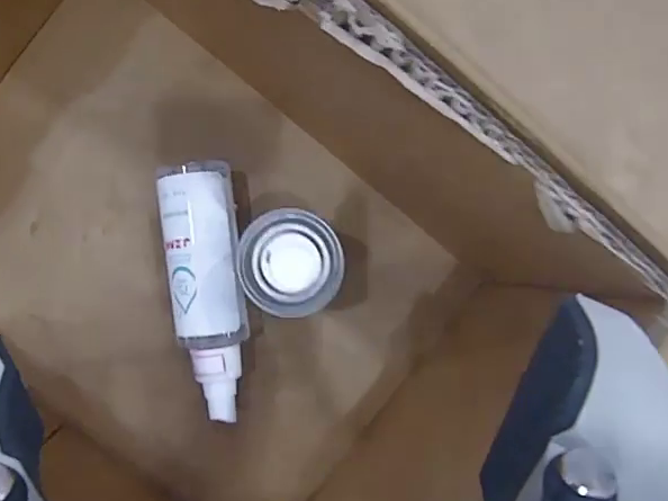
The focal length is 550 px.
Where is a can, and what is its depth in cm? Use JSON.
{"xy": [288, 255], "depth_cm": 21.1}
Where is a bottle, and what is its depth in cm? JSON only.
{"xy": [198, 205], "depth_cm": 27.5}
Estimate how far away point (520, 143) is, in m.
0.16
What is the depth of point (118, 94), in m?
0.30
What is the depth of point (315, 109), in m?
0.26
